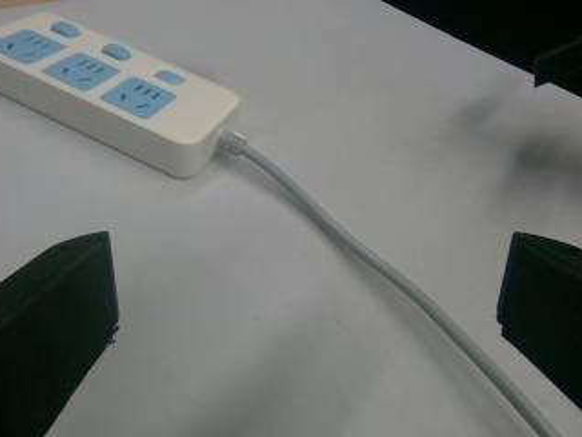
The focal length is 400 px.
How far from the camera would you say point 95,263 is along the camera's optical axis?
0.247 feet

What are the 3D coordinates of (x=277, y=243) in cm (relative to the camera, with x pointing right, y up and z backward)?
(-0.8, -1.4, -23.0)

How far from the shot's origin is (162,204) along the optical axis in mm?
227

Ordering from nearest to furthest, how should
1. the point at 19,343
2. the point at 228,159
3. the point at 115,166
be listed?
the point at 19,343 < the point at 115,166 < the point at 228,159

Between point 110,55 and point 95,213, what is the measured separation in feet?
0.387

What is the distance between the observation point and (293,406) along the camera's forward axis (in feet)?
0.567

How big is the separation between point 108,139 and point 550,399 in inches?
11.27

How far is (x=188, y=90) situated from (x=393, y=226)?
16.3 cm

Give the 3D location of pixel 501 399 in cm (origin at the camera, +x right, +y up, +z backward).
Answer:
(10.4, -9.0, -20.1)

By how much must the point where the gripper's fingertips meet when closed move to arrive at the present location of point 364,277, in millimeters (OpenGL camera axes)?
(38, -27, -116)

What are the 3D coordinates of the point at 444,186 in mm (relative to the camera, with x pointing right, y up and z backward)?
(117, 24, -309)

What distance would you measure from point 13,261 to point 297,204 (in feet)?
0.517

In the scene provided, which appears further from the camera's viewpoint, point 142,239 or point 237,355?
point 142,239

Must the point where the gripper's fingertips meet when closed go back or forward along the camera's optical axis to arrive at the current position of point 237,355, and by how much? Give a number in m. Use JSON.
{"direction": "forward", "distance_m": 0.067}

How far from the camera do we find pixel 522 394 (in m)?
0.197

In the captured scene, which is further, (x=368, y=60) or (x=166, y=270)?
(x=368, y=60)

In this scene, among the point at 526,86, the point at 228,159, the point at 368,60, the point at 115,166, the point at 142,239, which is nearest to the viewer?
the point at 142,239

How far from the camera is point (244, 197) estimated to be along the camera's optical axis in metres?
0.247

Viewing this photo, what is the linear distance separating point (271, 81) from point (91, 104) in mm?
166

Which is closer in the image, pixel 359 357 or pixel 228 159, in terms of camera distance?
pixel 359 357

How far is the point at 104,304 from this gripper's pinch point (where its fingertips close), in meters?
0.056

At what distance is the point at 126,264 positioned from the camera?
19.6 cm

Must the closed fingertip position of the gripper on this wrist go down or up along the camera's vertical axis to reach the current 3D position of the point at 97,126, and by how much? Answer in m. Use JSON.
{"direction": "up", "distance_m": 0.064}

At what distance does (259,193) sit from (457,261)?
0.134 meters

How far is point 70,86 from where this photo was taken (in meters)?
0.228

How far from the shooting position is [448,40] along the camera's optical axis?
0.517 meters

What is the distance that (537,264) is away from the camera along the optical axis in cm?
7.8
